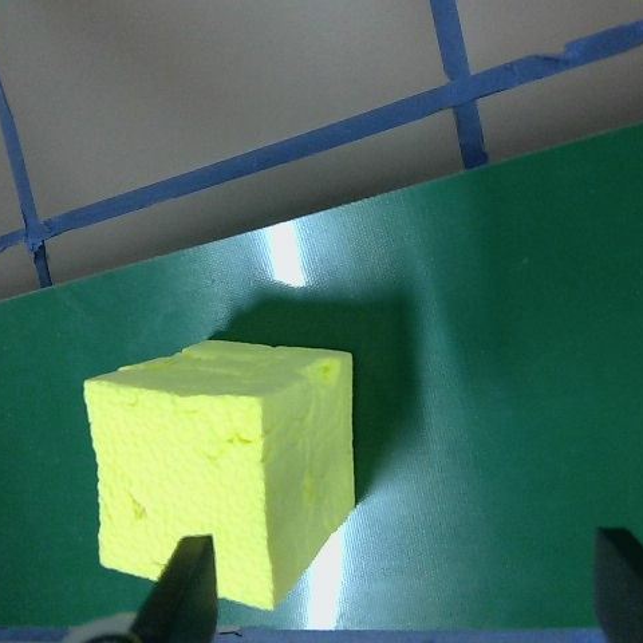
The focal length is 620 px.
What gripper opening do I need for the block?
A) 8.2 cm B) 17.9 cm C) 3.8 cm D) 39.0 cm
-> A
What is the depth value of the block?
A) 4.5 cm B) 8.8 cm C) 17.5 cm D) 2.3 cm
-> C
